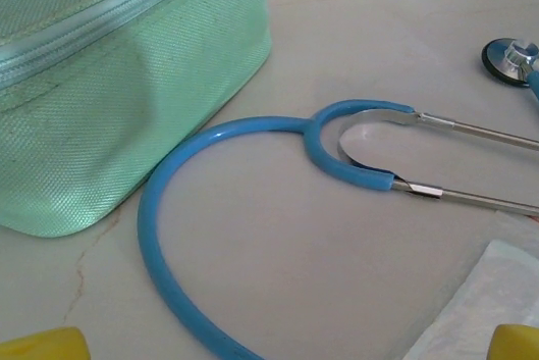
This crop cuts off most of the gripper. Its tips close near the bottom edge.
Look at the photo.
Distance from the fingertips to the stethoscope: 25.8 centimeters.
